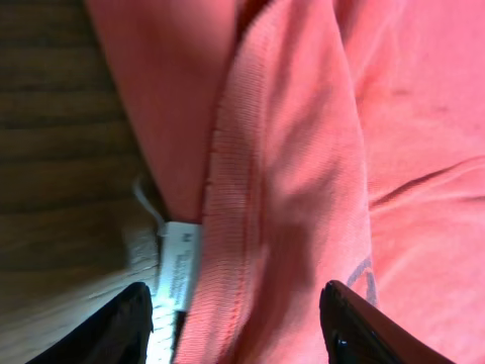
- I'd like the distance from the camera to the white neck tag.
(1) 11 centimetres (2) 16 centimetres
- 1
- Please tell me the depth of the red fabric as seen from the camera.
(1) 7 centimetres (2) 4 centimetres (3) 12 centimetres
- 3
